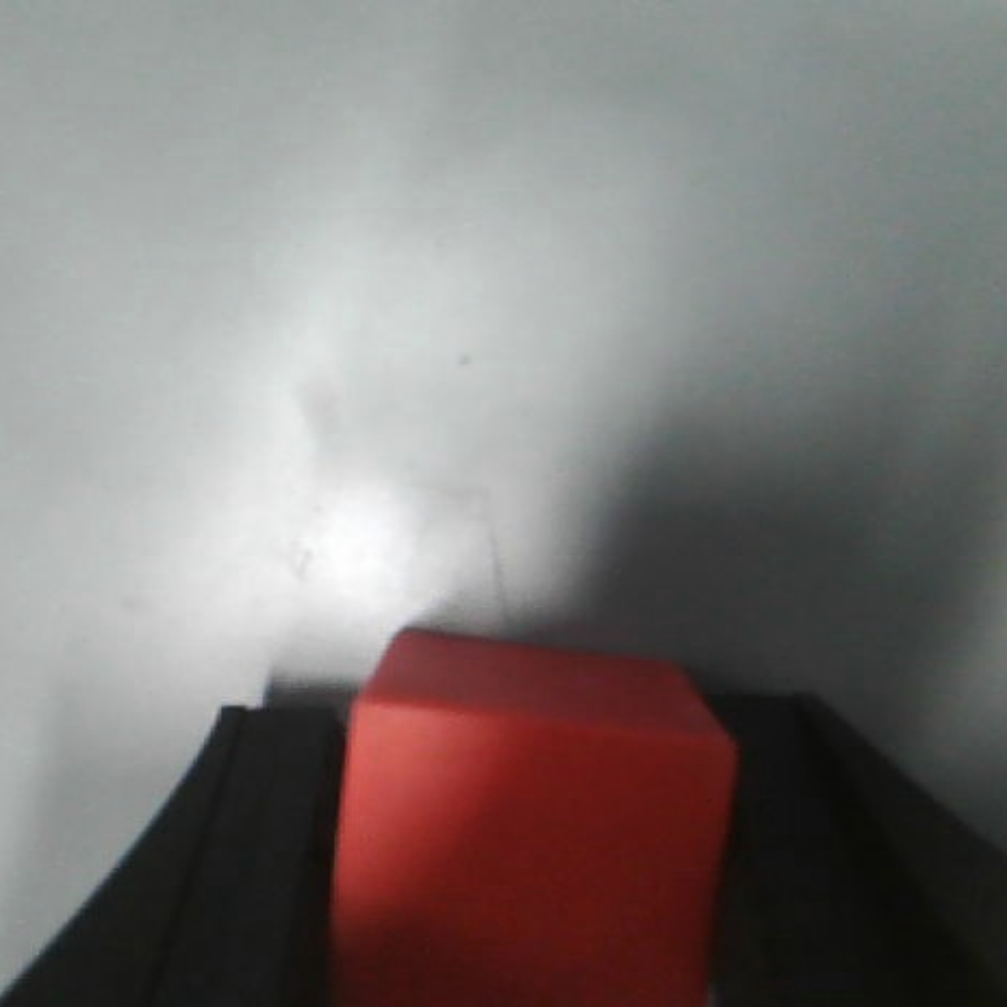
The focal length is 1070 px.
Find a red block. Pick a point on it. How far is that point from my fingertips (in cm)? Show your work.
Where the fingertips would meet: at (518, 752), depth ≈ 12.0 cm
Red block: at (532, 823), depth ≈ 9.6 cm
Ahead = object depth - fingertip depth = 9.6 - 12.0 = -2.4 cm
Right of the fingertips ≈ 0.1 cm
Down from the fingertips ≈ 0.0 cm
Total distance = √(ahead² + right² + down²) = √((-2.4)² + 0.1² + 0.0²) = 2.4 cm
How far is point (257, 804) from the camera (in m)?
0.10
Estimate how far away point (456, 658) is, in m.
0.12
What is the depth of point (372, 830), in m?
0.10
